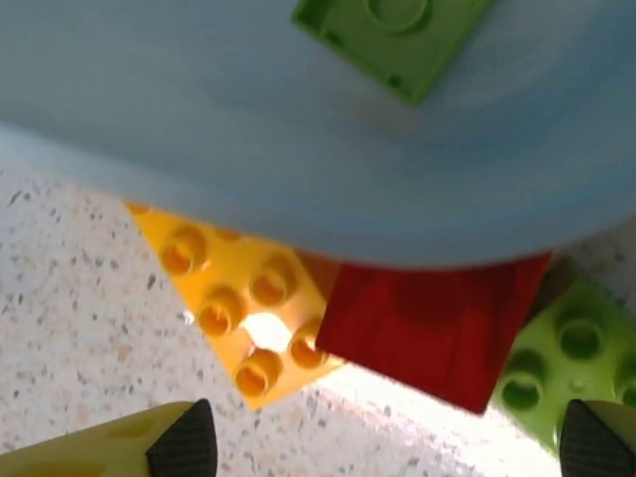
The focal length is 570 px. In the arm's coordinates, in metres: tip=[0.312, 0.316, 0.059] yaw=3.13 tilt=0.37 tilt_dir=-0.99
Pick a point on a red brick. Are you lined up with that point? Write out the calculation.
Red brick: pixel (435, 323)
Going straight down, the gripper lands at: (428, 332)
Gap right in the picture ≈ 0.007 m
Gap up in the picture ≈ 0.016 m
Picture right, in the arm's axes = (cos(yaw), sin(yaw)) = (cos(3.13), sin(3.13)) = (-1.000, 0.012)
Picture up, in the arm's axes = (-sin(yaw), cos(yaw)) = (-0.012, -1.000)
Move = gap right * picture right + gap up * picture up = 0.007 * (-1.000, 0.012) + 0.016 * (-0.012, -1.000) = (-0.007, -0.016) m
Goal = tip + move = (0.312, 0.316) + (-0.007, -0.016) = (0.305, 0.300) m
Distance to move = sqrt((-0.007)^2 + (-0.016)^2) = 0.017 m
Lined up (within 0.02 m)? 0.017 < 0.02, so yes
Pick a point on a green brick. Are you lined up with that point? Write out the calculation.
Green brick: pixel (587, 358)
Going straight down, the gripper lands at: (428, 332)
Gap right in the picture ≈ 0.034 m
Gap up in the picture ≈ 0.004 m
Picture right, in the arm's axes = (cos(yaw), sin(yaw)) = (cos(3.13), sin(3.13)) = (-1.000, 0.012)
Picture up, in the arm's axes = (-sin(yaw), cos(yaw)) = (-0.012, -1.000)
Move = gap right * picture right + gap up * picture up = 0.034 * (-1.000, 0.012) + 0.004 * (-0.012, -1.000) = (-0.034, -0.004) m
Goal = tip + move = (0.312, 0.316) + (-0.034, -0.004) = (0.278, 0.312) m
Distance to move = sqrt((-0.034)^2 + (-0.004)^2) = 0.034 m
Lined up (within 0.02 m)? 0.034 >= 0.02, so no
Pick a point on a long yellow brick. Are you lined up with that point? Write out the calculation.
Long yellow brick: pixel (226, 287)
Going straight down, the gripper lands at: (428, 332)
Gap right in the picture ≈ -0.043 m
Gap up in the picture ≈ 0.015 m
Picture right, in the arm's axes = (cos(yaw), sin(yaw)) = (cos(3.13), sin(3.13)) = (-1.000, 0.012)
Picture up, in the arm's axes = (-sin(yaw), cos(yaw)) = (-0.012, -1.000)
Move = gap right * picture right + gap up * picture up = -0.043 * (-1.000, 0.012) + 0.015 * (-0.012, -1.000) = (0.043, -0.016) m
Goal = tip + move = (0.312, 0.316) + (0.043, -0.016) = (0.355, 0.300) m
Distance to move = sqrt(0.043^2 + (-0.016)^2) = 0.046 m
Lined up (within 0.02 m)? 0.046 >= 0.02, so no
